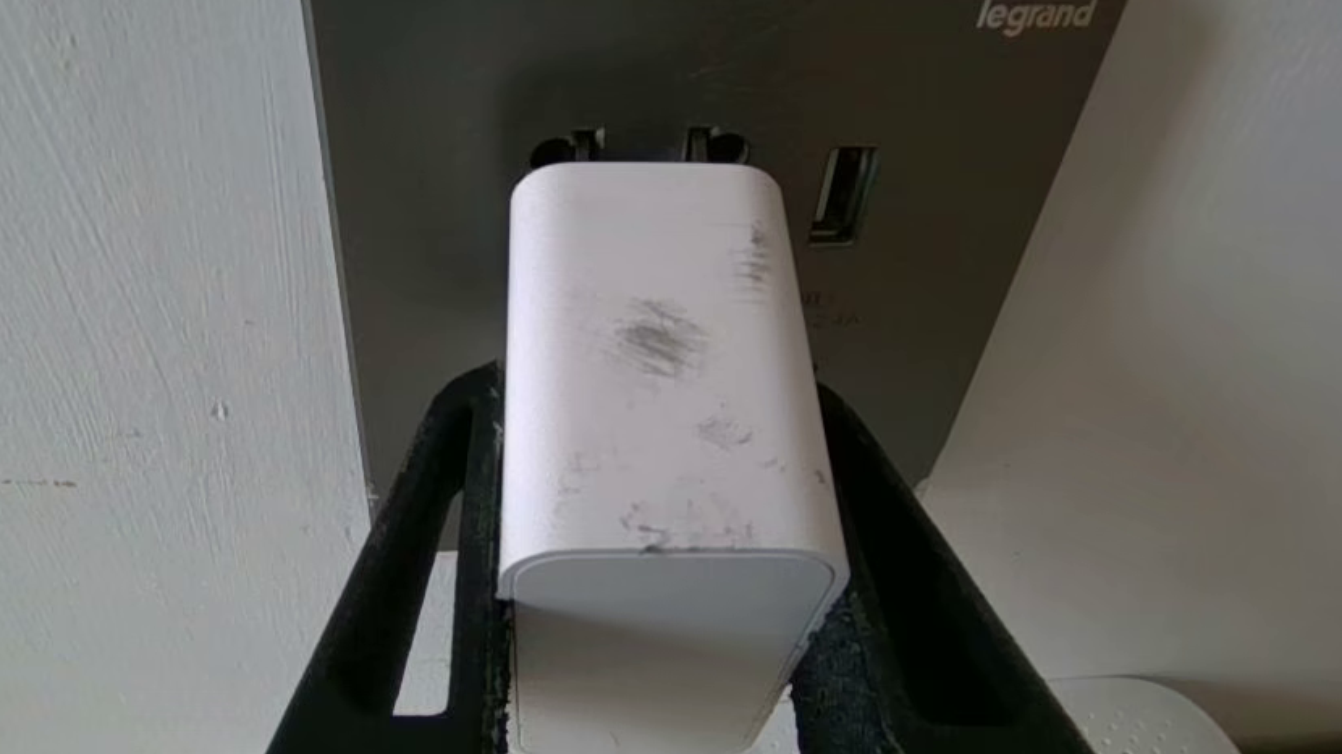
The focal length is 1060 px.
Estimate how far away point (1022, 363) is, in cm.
16.4
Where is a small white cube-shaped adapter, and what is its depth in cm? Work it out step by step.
Pixel: (670, 576)
Opposite edges: (503, 460), (827, 460)
Span in the image = 827 - 503 = 324 px
Physical span ~ 2.5 cm
Depth = focal length * physical span / span in the image = 1060 * 2.5 / 324 = 8.2 cm
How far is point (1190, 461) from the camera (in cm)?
18.8
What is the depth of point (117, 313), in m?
0.141
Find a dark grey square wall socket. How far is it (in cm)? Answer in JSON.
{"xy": [872, 63], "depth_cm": 11.3}
